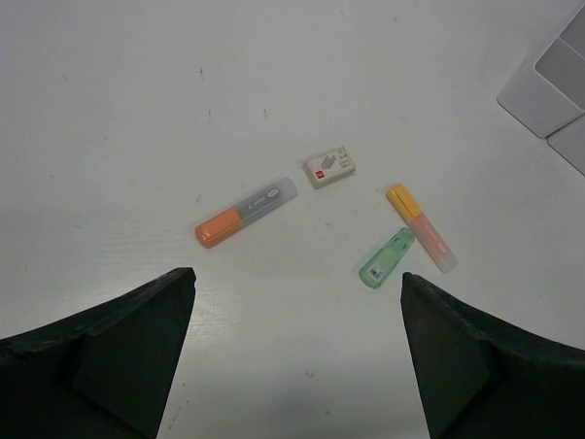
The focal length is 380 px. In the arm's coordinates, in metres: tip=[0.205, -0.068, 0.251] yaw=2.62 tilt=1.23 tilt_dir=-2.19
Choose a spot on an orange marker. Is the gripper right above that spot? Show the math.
Orange marker: pixel (245, 211)
Going straight down, the gripper lands at: (240, 332)
Gap right in the image ≈ -0.005 m
Gap up in the image ≈ 0.121 m
Image right, in the arm's axes = (cos(yaw), sin(yaw)) = (cos(2.62), sin(2.62)) = (-0.867, 0.498)
Image up, in the arm's axes = (-sin(yaw), cos(yaw)) = (-0.498, -0.867)
Move = gap right * image right + gap up * image up = -0.005 * (-0.867, 0.498) + 0.121 * (-0.498, -0.867) = (-0.056, -0.107) m
Goal = tip + move = (0.205, -0.068) + (-0.056, -0.107) = (0.149, -0.175) m
Distance to move = sqrt((-0.056)^2 + (-0.107)^2) = 0.121 m
Lined up (within 0.02 m)? 0.121 >= 0.02, so no
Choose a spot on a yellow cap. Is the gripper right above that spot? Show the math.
Yellow cap: pixel (404, 202)
Going straight down, the gripper lands at: (240, 332)
Gap right in the image ≈ 0.176 m
Gap up in the image ≈ 0.151 m
Image right, in the arm's axes = (cos(yaw), sin(yaw)) = (cos(2.62), sin(2.62)) = (-0.867, 0.498)
Image up, in the arm's axes = (-sin(yaw), cos(yaw)) = (-0.498, -0.867)
Move = gap right * image right + gap up * image up = 0.176 * (-0.867, 0.498) + 0.151 * (-0.498, -0.867) = (-0.228, -0.043) m
Goal = tip + move = (0.205, -0.068) + (-0.228, -0.043) = (-0.023, -0.111) m
Distance to move = sqrt((-0.228)^2 + (-0.043)^2) = 0.232 m
Lined up (within 0.02 m)? 0.232 >= 0.02, so no
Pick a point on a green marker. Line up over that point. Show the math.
Green marker: pixel (387, 259)
Going straight down, the gripper lands at: (240, 332)
Gap right in the image ≈ 0.152 m
Gap up in the image ≈ 0.082 m
Image right, in the arm's axes = (cos(yaw), sin(yaw)) = (cos(2.62), sin(2.62)) = (-0.867, 0.498)
Image up, in the arm's axes = (-sin(yaw), cos(yaw)) = (-0.498, -0.867)
Move = gap right * image right + gap up * image up = 0.152 * (-0.867, 0.498) + 0.082 * (-0.498, -0.867) = (-0.173, 0.005) m
Goal = tip + move = (0.205, -0.068) + (-0.173, 0.005) = (0.032, -0.063) m
Distance to move = sqrt((-0.173)^2 + 0.005^2) = 0.173 m
Lined up already (within 0.02 m)? 0.173 >= 0.02, so no
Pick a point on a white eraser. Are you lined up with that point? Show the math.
White eraser: pixel (329, 167)
Going straight down, the gripper lands at: (240, 332)
Gap right in the image ≈ 0.086 m
Gap up in the image ≈ 0.183 m
Image right, in the arm's axes = (cos(yaw), sin(yaw)) = (cos(2.62), sin(2.62)) = (-0.867, 0.498)
Image up, in the arm's axes = (-sin(yaw), cos(yaw)) = (-0.498, -0.867)
Move = gap right * image right + gap up * image up = 0.086 * (-0.867, 0.498) + 0.183 * (-0.498, -0.867) = (-0.166, -0.116) m
Goal = tip + move = (0.205, -0.068) + (-0.166, -0.116) = (0.039, -0.184) m
Distance to move = sqrt((-0.166)^2 + (-0.116)^2) = 0.203 m
Lined up (within 0.02 m)? 0.203 >= 0.02, so no
